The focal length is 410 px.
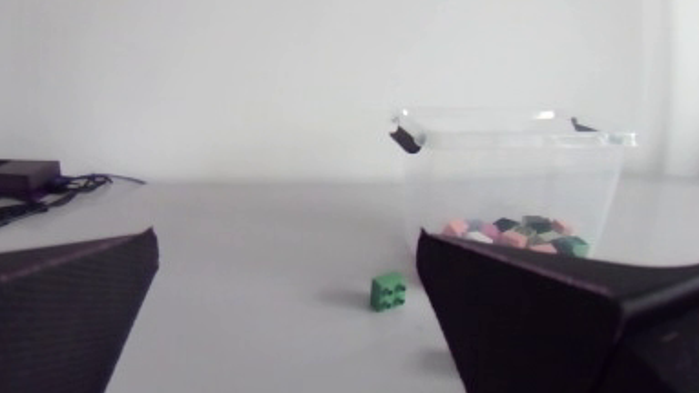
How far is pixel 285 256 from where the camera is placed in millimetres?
525

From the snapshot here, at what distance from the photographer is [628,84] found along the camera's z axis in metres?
0.834

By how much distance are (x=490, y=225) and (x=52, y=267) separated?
1.397ft

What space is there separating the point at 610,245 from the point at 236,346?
522 millimetres

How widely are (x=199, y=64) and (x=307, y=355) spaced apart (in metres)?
0.593

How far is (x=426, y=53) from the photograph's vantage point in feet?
2.499

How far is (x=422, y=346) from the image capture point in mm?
362

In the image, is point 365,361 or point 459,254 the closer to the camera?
point 459,254

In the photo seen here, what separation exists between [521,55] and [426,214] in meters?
0.551

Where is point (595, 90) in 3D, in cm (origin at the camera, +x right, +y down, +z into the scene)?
(58.9, -21.9, 82.8)

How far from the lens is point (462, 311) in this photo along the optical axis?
91 mm

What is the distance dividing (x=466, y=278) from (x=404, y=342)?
0.302 metres

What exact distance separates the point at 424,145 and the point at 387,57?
0.429 meters

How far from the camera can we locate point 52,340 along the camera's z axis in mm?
57

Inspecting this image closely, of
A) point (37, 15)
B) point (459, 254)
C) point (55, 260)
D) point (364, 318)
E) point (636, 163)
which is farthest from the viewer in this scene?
point (636, 163)

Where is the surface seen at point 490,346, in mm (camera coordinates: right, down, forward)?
(30, 32, 80)

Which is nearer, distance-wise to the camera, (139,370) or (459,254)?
(459,254)

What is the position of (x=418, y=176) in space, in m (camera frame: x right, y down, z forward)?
(0.072, -0.020, 0.425)

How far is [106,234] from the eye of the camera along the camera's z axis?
0.538m

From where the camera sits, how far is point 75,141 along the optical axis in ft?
2.418

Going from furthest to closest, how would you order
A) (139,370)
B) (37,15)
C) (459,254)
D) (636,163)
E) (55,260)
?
(636,163), (37,15), (139,370), (459,254), (55,260)

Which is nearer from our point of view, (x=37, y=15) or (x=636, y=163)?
(x=37, y=15)

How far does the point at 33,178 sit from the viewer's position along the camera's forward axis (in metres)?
0.613
